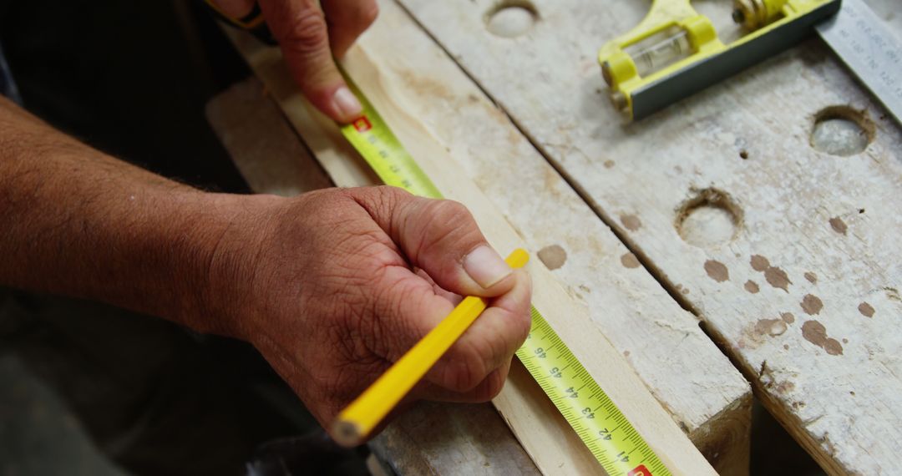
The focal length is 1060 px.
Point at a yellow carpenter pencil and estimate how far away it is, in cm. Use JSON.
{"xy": [409, 369], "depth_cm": 32.0}
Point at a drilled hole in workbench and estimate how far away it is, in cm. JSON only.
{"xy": [842, 131], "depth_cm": 43.4}
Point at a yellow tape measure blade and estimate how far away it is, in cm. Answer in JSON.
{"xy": [386, 151], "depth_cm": 45.2}
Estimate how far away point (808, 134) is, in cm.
43.2
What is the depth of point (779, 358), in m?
0.385
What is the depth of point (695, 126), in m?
0.443
